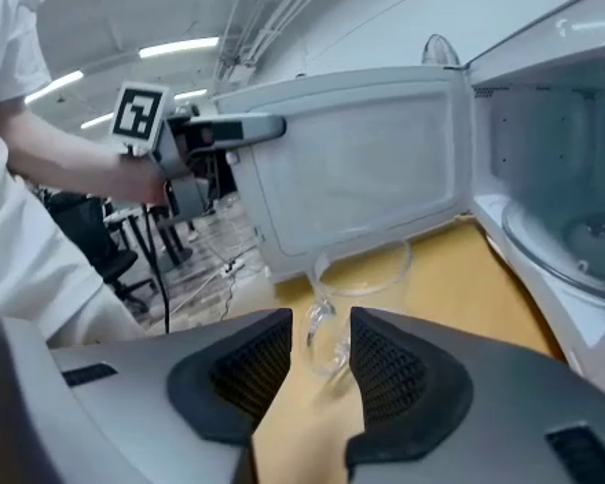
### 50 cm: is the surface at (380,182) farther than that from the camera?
no

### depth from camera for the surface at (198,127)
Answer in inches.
7.0 in

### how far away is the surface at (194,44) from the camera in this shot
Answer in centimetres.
227.5 cm

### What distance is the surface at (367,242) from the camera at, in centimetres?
28.9 cm

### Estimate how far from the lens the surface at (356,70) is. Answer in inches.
7.3 in

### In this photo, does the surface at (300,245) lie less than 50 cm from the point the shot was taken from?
yes

